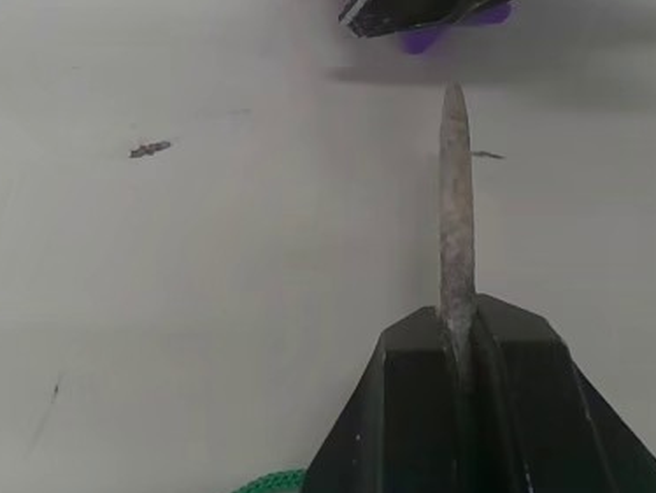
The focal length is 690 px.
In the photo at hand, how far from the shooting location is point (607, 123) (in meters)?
0.132

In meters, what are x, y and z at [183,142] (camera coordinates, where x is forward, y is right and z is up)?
(0.133, -0.027, 0.019)

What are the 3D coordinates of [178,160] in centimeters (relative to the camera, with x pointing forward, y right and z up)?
(13.1, -2.7, 1.6)

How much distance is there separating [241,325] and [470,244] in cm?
4.0

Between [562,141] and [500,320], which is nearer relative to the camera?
[500,320]

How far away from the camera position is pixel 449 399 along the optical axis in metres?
0.070

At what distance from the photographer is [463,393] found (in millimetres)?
78

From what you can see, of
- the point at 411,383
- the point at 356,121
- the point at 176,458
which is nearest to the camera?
the point at 411,383

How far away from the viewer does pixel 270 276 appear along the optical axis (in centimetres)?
11.7

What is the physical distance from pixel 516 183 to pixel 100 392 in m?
0.079

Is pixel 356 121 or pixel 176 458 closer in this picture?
pixel 176 458

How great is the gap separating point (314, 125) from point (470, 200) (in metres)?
0.042

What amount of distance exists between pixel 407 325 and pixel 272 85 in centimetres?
7.1

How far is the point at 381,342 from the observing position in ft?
0.266

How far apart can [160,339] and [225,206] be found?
2.7 cm

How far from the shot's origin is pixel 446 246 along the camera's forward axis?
0.313 feet

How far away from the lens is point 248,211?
4.90 inches

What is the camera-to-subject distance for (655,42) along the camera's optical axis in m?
0.143

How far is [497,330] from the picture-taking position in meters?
0.078

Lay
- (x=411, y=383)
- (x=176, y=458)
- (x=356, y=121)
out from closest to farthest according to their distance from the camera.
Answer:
(x=411, y=383)
(x=176, y=458)
(x=356, y=121)

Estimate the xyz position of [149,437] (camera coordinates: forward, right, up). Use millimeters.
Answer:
(103, -26, -28)
